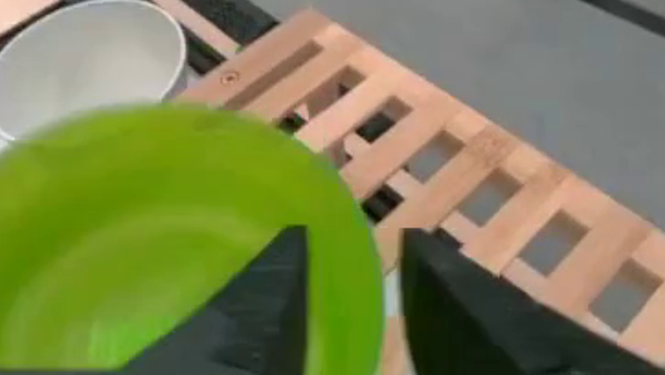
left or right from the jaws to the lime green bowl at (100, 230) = Left.
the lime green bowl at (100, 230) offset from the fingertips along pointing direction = 7.6 centimetres.
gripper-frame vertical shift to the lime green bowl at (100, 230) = Down 3.7 centimetres.
